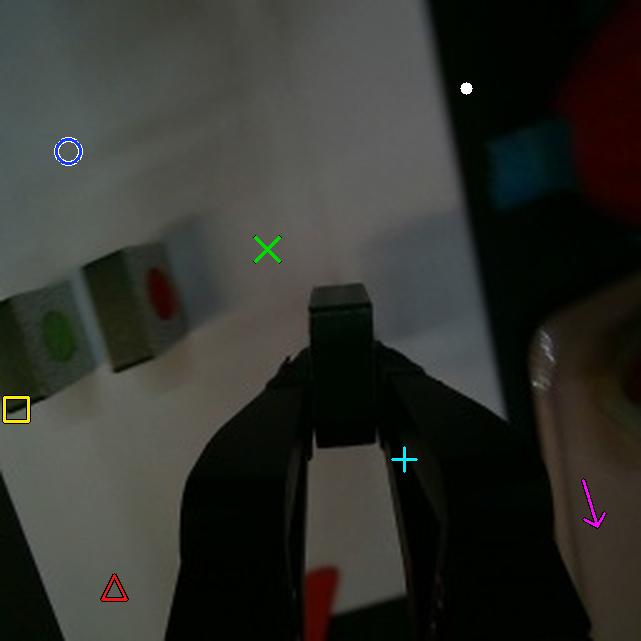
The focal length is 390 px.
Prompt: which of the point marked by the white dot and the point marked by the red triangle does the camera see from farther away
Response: point marked by the red triangle

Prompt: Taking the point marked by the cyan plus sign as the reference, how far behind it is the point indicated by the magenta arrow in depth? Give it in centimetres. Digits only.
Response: 8.3

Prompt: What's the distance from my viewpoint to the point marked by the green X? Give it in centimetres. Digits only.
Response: 18.8

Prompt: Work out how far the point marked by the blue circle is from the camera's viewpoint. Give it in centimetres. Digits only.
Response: 18.8

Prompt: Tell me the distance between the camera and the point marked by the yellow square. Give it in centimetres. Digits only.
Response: 17.3

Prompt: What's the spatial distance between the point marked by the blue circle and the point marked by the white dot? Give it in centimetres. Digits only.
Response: 18.8

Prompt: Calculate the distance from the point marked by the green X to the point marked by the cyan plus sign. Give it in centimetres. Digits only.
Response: 10.6

